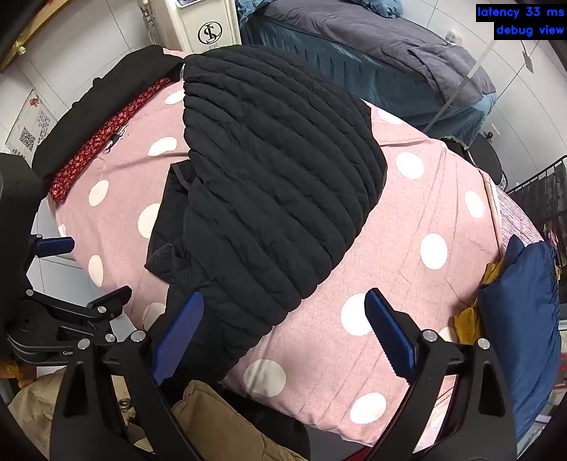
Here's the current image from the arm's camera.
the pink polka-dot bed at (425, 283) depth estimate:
0.334 metres
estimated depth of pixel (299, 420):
0.276 metres
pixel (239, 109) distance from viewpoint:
0.210 metres
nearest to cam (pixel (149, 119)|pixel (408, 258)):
pixel (408, 258)
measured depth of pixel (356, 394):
0.286 metres
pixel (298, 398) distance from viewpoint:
0.286 metres
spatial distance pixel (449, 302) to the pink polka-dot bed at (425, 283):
0.080 metres
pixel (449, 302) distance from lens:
0.323 metres
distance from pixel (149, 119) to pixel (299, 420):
0.732 metres
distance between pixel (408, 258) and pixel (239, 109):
0.356 metres
